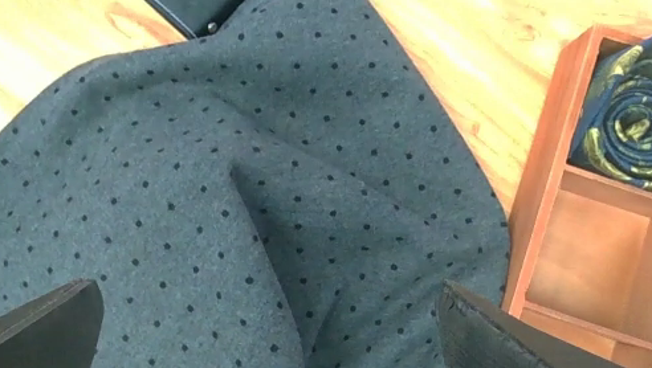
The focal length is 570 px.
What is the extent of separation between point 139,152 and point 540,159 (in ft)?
0.807

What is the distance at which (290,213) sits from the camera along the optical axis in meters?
0.322

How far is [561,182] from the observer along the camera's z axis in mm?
362

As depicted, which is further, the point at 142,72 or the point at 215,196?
the point at 142,72

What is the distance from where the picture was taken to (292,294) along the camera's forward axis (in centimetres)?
32.8

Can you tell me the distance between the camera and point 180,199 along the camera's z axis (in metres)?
0.307

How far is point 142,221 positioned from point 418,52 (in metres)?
0.215

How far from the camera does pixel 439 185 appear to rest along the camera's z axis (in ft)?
1.188

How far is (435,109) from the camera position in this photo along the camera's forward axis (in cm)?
36.9

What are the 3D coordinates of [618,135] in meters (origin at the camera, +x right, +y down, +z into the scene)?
(0.168, -0.027, 0.342)

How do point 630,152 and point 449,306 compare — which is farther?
point 630,152

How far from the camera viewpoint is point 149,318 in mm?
312

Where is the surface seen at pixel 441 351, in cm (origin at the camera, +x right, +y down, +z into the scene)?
(6.6, 9.6, 32.7)

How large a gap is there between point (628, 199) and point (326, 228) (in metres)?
0.184

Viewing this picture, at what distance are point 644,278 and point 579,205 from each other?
0.190 ft

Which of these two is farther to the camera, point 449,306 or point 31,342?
point 449,306

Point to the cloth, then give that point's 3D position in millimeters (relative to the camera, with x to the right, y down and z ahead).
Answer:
(219, 246), at (-57, 33, 297)

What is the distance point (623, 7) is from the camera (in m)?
0.409
